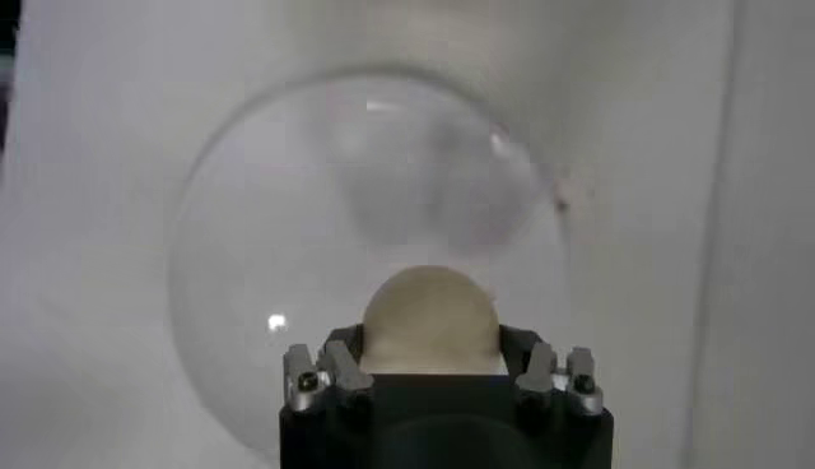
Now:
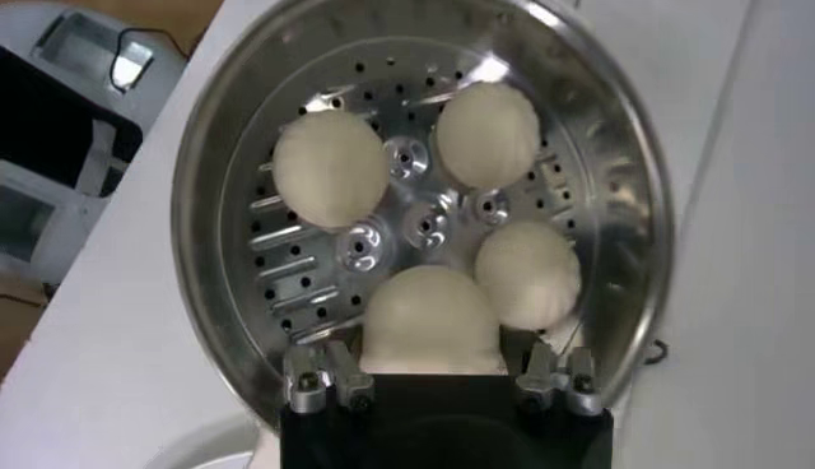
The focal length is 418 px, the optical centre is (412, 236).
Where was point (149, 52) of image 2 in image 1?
out of view
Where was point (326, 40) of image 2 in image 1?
out of view
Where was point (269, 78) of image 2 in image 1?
out of view
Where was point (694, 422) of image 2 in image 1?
out of view
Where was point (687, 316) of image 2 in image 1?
out of view
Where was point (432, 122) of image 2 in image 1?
out of view
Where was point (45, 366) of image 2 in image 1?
[40, 50]
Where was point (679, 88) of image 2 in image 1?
out of view
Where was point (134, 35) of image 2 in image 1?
out of view
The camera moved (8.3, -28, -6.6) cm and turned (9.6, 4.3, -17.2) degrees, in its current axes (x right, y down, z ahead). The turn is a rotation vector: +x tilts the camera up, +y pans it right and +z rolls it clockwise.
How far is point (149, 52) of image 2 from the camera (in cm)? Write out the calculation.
In image 1: out of view, so can't triangulate
Depth ≈ 89.9 cm
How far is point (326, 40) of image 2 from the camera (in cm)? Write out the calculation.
In image 1: out of view, so can't triangulate
Depth ≈ 28.2 cm
